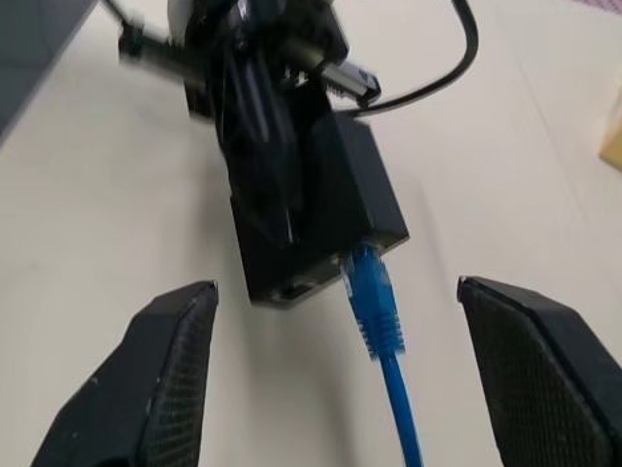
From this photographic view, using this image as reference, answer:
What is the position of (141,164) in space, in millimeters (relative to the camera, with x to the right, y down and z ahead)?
(-95, -39, 292)

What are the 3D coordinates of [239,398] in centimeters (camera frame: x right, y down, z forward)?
(-3.1, 7.2, 22.5)

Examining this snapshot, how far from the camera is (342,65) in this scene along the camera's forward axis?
0.717ft

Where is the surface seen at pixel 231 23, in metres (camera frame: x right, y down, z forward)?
(-0.027, -0.073, 0.181)

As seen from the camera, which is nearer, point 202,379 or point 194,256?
point 202,379

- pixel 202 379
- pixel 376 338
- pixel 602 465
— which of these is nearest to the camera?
pixel 602 465

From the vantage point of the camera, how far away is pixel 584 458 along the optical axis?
0.062 m

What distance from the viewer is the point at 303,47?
0.623ft

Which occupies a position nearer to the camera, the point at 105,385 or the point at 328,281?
the point at 105,385

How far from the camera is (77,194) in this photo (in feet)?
0.877

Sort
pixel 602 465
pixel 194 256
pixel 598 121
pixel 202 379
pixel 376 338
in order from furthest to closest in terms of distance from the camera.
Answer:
pixel 598 121 → pixel 194 256 → pixel 376 338 → pixel 202 379 → pixel 602 465

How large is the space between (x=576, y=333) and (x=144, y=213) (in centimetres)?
23.5

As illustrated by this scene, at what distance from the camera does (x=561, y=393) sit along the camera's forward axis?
0.219ft

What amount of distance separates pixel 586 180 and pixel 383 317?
0.346m

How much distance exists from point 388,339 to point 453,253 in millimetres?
177

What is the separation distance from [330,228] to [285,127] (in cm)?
3.5

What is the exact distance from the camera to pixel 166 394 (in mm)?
65

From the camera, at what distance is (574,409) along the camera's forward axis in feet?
0.210

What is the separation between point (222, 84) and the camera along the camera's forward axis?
0.183 meters

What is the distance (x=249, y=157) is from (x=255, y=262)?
0.042m

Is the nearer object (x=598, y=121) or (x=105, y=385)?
(x=105, y=385)

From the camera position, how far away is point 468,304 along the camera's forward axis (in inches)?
4.09

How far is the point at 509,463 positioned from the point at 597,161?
441 millimetres
